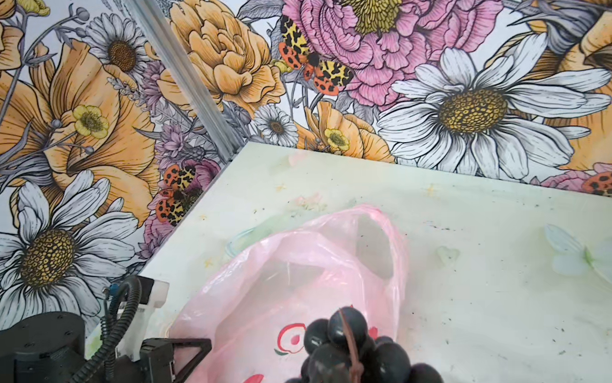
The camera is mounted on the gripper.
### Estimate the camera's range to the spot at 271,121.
76 cm from the camera.

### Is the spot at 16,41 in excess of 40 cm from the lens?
Yes.

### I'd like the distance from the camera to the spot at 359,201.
About 62 cm.

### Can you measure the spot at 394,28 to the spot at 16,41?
Somewhere around 60 cm.

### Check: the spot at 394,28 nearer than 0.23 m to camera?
No.

